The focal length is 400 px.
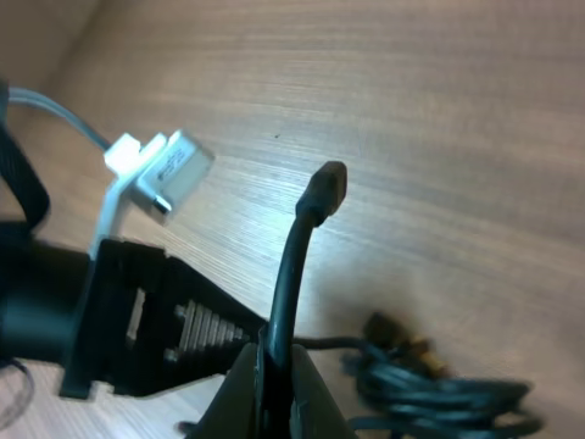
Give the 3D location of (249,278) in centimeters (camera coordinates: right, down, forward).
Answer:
(-3.9, 5.2, 35.0)

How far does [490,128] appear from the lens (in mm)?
305

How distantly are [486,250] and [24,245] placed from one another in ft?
0.902

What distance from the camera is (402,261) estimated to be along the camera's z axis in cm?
29.7

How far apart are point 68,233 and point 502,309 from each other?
0.483 metres

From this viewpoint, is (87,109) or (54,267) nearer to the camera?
(54,267)

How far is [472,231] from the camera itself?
284mm

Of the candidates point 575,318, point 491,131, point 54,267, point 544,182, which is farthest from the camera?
point 491,131

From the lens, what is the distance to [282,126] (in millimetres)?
398

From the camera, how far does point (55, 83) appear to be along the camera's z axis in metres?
0.667

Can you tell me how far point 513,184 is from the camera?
28.3cm

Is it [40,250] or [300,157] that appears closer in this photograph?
[40,250]

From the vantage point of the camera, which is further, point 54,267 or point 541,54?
point 541,54

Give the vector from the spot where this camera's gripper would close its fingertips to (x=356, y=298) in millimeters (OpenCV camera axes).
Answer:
(52, 25, 208)

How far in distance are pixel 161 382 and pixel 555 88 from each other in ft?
1.070

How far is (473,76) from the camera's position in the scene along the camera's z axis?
327 mm

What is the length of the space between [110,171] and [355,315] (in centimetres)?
37.2

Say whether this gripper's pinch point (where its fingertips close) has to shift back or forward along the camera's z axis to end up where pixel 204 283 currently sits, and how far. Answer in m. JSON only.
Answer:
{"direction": "forward", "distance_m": 0.101}

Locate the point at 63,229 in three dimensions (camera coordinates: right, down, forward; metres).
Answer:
(-0.297, 0.014, 0.499)

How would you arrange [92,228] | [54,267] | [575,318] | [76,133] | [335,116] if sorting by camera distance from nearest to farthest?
[54,267]
[575,318]
[335,116]
[92,228]
[76,133]

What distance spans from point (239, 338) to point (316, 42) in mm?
335

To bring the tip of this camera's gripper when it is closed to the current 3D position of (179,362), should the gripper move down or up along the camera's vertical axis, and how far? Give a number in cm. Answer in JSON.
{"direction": "down", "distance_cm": 3.3}

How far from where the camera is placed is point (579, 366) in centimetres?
23.2

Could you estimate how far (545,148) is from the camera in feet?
0.928

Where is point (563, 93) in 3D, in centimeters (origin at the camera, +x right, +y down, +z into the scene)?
(19.6, -9.1, 29.1)

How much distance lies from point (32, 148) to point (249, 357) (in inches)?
27.22

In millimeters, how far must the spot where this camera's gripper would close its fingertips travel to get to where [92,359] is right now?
97
